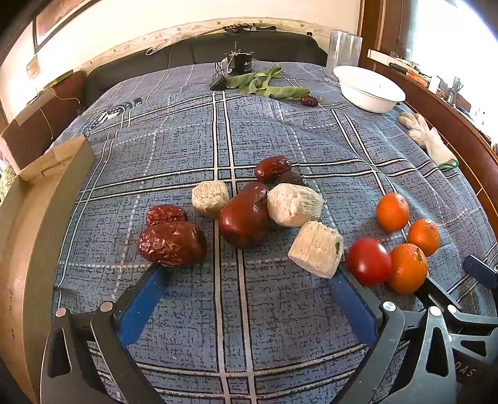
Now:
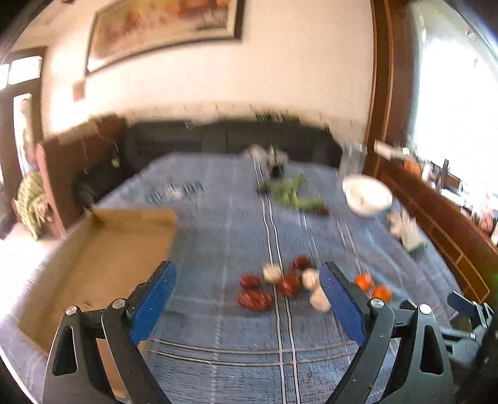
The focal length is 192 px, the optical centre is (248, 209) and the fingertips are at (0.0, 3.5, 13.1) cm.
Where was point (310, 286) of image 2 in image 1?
[285, 219]
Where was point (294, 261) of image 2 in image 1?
[258, 169]
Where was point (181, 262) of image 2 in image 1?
[81, 202]
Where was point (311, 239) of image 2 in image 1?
[290, 133]
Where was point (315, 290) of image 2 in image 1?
[300, 227]
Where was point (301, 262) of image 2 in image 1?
[271, 169]
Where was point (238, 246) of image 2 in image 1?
[165, 158]
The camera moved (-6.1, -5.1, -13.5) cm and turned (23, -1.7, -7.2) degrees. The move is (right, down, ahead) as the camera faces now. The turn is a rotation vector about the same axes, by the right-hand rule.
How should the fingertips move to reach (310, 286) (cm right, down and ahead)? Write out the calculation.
Match in image 1: (285, 219)
Lens distortion: too large to triangulate
Depth by eye ≈ 22.9 cm
Right of the camera ≈ 8.2 cm
Down from the camera ≈ 10.1 cm
From the fingertips = (right, down, depth) − fingertips = (8.2, 10.1, 22.9) − (0.0, 3.5, 13.1) = (8.2, 6.6, 9.8) cm
Between the fingers? no
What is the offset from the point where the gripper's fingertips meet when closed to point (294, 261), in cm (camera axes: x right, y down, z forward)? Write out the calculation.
Match in image 1: (258, 169)
Lens distortion: too large to triangulate
Depth by eye ≈ 28.4 cm
Right of the camera ≈ 7.2 cm
Down from the camera ≈ 8.2 cm
From the fingertips = (right, down, depth) − fingertips = (7.2, 8.2, 28.4) − (0.0, 3.5, 13.1) = (7.2, 4.7, 15.3) cm
Between the fingers? no
